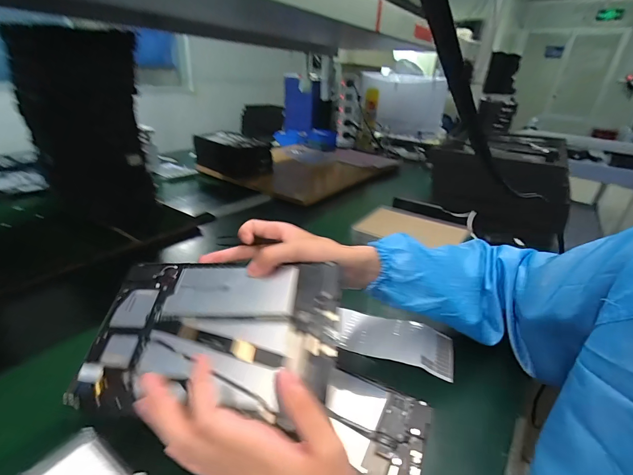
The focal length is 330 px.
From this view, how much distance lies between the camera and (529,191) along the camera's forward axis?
70.0cm

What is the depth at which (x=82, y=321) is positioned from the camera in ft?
1.938

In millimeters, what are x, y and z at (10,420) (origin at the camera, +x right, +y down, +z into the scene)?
(-338, 202, 359)

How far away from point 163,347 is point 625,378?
384 millimetres

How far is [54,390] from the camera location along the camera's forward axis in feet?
1.289

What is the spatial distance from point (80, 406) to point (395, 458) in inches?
11.25

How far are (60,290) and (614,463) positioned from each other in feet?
2.446

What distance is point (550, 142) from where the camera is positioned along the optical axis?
0.964m

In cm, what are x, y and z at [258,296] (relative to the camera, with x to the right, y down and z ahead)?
(-5.8, 5.9, 32.5)

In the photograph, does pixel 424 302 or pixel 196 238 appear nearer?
pixel 424 302

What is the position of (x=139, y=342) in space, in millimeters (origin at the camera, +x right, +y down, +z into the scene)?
(-171, 102, 315)

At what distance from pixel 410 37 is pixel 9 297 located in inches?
35.64

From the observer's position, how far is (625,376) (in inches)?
9.74

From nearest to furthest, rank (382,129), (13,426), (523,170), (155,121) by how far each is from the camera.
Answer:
(13,426), (523,170), (382,129), (155,121)

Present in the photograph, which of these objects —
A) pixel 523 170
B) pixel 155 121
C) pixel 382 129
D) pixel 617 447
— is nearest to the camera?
pixel 617 447

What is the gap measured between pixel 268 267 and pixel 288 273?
0.070 ft

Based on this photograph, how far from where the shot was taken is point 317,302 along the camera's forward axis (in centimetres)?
30.9

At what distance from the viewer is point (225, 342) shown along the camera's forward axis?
29.9 centimetres

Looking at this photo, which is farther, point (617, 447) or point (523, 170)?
point (523, 170)

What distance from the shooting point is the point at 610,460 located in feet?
0.798

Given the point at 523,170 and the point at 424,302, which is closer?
the point at 424,302

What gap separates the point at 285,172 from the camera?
1164 mm

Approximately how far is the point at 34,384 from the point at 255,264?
31.6 cm
